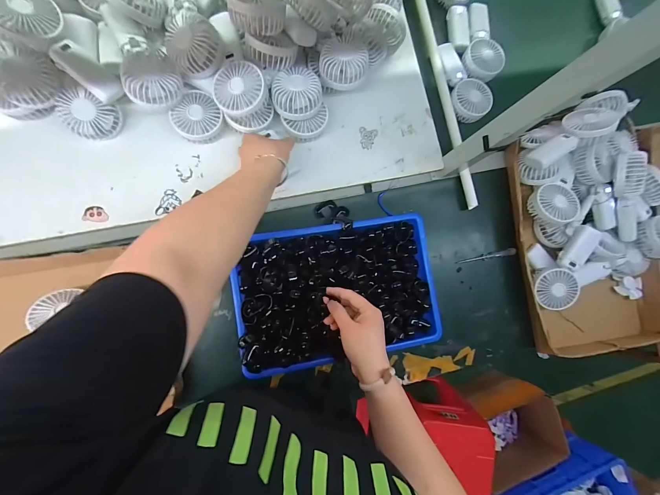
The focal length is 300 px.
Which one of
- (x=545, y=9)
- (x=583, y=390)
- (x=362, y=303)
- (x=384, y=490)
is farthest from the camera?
(x=583, y=390)

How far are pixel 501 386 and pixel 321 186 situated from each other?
1250 millimetres

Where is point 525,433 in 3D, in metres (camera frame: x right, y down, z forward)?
(0.828, 0.788, 1.257)

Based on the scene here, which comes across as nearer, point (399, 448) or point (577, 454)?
point (399, 448)

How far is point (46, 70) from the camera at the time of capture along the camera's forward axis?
0.459m

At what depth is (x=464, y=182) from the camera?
636mm

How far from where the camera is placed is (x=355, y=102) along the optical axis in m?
0.597

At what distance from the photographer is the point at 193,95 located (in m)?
0.510

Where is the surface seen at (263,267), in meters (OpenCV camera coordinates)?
(-0.119, 0.036, 0.532)

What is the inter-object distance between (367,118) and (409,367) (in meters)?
0.514

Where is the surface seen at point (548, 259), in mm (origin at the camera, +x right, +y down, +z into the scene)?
(469, 25, 637)

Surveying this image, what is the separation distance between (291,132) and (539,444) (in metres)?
1.521

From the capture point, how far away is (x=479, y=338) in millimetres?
631

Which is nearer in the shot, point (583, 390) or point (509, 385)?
point (509, 385)

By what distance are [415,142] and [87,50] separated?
1.939ft

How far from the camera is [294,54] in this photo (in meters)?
0.510

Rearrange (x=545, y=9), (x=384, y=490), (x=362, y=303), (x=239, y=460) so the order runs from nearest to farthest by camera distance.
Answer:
1. (x=239, y=460)
2. (x=384, y=490)
3. (x=362, y=303)
4. (x=545, y=9)

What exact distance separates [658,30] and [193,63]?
567mm

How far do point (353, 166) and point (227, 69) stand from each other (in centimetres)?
27.6

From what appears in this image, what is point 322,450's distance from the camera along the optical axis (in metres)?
0.257

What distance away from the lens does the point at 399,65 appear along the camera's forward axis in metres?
0.617

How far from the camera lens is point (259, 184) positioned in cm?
40.1

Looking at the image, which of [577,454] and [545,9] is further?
[577,454]
